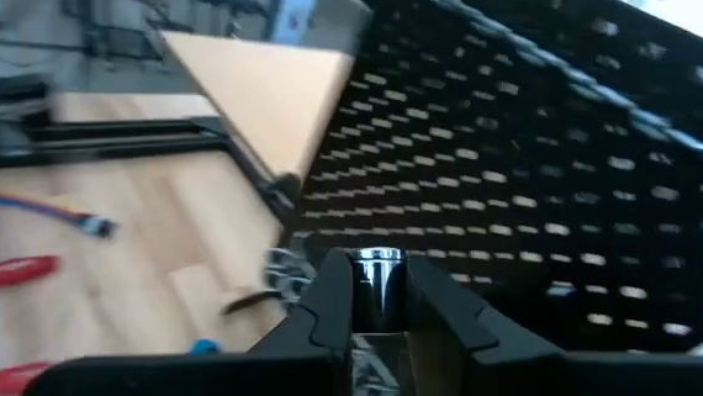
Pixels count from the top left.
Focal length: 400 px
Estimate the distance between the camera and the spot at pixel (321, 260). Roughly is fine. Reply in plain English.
The depth of the spot at pixel (321, 260) is 41 centimetres.
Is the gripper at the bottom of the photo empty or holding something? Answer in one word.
Holding
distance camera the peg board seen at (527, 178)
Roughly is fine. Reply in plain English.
The peg board seen at (527, 178) is at a depth of 25 centimetres.
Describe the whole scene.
A black gripper is holding a shiny, silver-coloured cylindrical object in front of a black panel full of holes. To the left is a light wooden work surface with a black frame, some coloured wires and red objects on it. The view is tilted and the background is blurry.
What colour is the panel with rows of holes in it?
The panel with the holes is black.
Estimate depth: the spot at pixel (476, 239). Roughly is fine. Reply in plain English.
The range from the camera to the spot at pixel (476, 239) is 28 centimetres.
